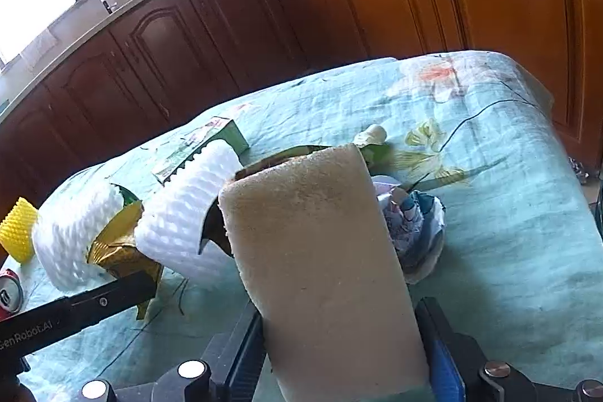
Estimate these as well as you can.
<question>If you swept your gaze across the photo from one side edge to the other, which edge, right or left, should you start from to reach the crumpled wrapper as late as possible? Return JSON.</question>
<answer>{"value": "left"}</answer>
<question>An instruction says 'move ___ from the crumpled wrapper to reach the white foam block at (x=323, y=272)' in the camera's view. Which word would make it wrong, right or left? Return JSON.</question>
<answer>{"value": "right"}</answer>
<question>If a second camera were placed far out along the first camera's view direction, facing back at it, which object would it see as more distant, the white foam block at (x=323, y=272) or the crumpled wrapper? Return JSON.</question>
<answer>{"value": "the white foam block"}</answer>
